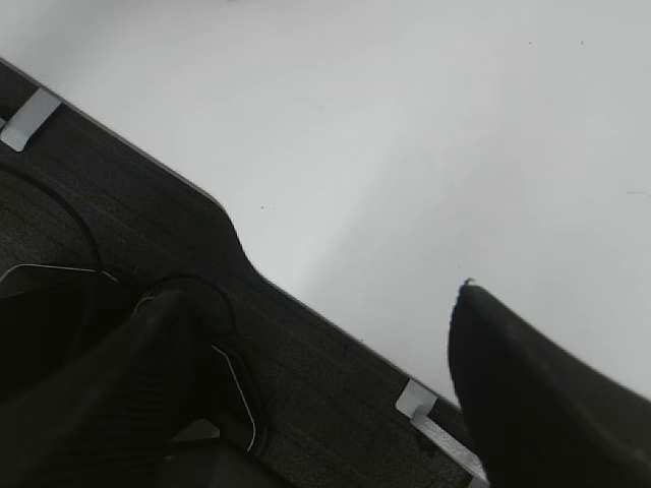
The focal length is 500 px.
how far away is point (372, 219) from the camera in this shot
0.299 meters.
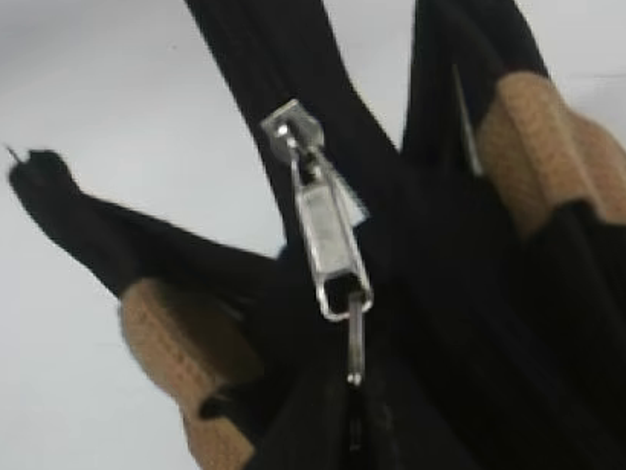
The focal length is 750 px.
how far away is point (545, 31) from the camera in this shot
0.326 meters.
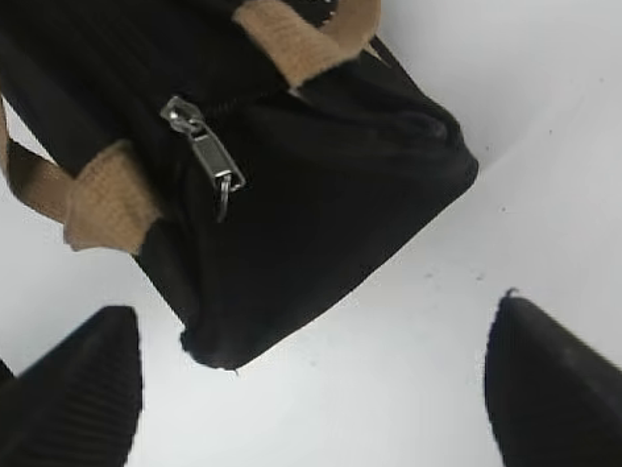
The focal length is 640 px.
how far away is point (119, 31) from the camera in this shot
0.228 meters.
